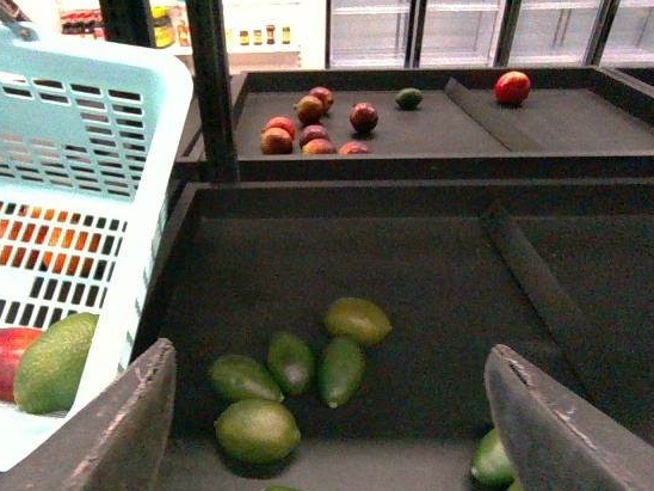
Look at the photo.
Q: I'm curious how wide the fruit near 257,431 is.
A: 89mm
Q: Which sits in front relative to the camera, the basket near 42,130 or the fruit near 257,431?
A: the basket
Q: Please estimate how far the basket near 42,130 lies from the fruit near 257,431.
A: 360mm
